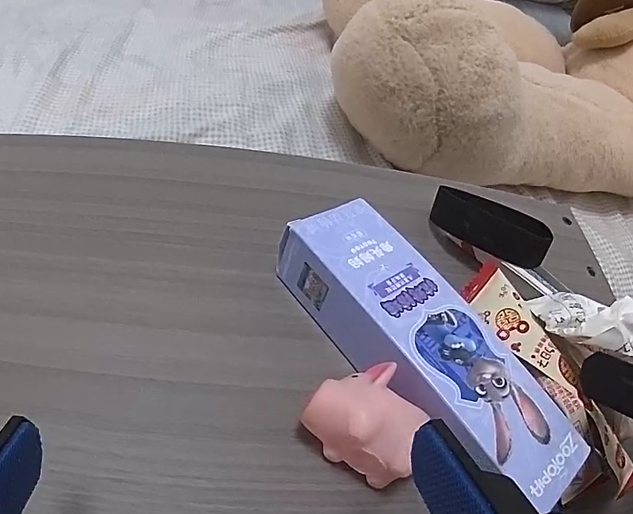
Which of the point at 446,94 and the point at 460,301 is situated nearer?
the point at 460,301

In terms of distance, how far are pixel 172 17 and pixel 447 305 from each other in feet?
2.066

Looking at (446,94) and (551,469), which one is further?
(446,94)

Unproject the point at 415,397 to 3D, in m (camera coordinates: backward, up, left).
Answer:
(-0.169, -0.050, -0.037)

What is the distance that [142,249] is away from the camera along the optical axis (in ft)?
0.696

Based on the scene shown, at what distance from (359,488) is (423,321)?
6.7 cm

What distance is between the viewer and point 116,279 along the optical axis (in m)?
0.197

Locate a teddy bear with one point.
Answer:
[586,75]

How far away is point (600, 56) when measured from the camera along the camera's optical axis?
0.661 meters

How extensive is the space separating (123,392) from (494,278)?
17.4cm

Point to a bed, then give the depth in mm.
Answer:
[68, 19], 574 mm

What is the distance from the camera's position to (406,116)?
0.386m

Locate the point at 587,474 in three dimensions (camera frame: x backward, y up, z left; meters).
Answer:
(-0.174, -0.089, -0.122)

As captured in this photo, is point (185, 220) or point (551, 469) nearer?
point (551, 469)

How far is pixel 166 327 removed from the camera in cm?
18.8

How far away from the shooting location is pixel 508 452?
0.501 ft

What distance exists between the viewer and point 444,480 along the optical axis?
98mm

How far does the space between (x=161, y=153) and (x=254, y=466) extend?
7.03 inches

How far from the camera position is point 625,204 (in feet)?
1.995
